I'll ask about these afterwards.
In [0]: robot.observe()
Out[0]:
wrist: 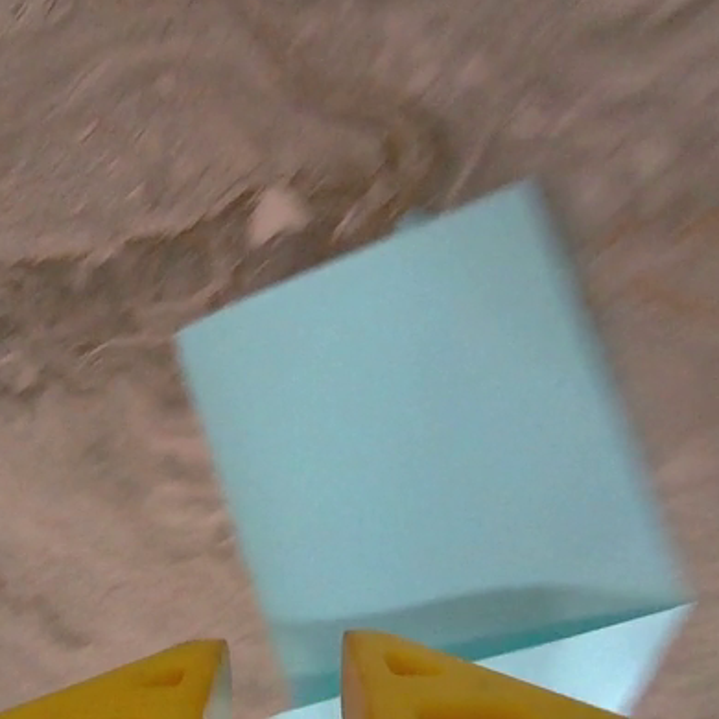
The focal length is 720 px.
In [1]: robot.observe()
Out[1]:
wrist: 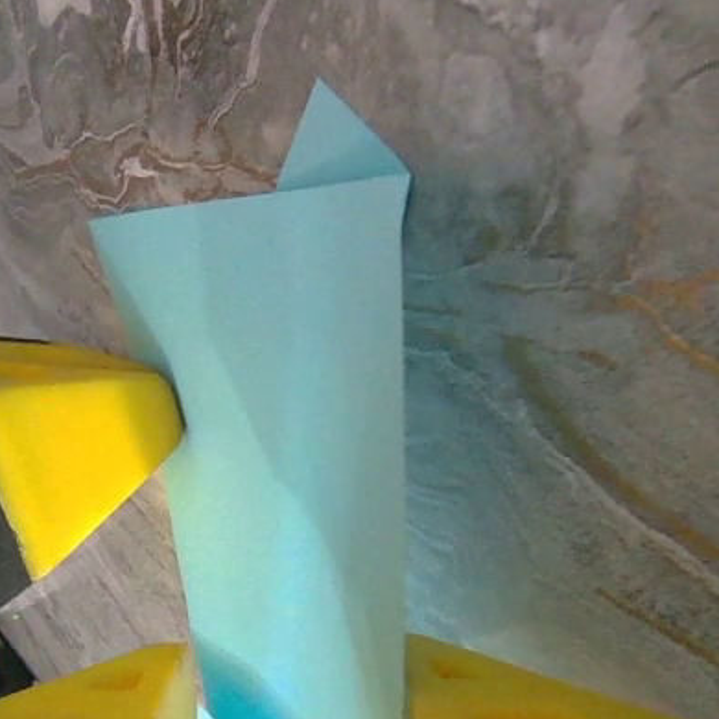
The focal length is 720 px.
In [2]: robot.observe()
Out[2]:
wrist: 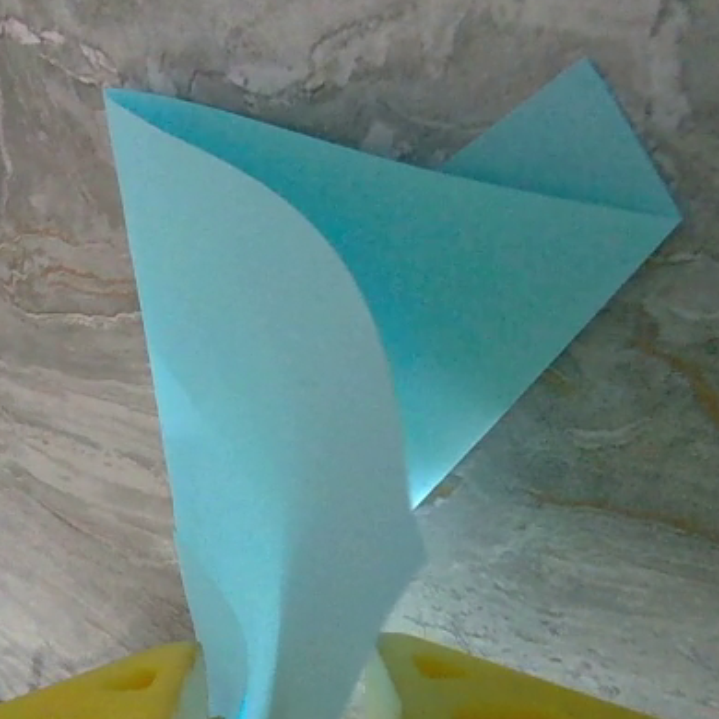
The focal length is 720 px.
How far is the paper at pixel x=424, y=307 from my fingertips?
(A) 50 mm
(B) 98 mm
A

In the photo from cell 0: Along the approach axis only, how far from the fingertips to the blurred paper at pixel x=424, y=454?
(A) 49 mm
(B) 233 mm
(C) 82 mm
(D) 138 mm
C

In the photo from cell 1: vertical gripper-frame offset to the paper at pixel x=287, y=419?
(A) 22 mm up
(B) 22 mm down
A

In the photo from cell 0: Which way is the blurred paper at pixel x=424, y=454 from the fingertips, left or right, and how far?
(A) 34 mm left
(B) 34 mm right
B

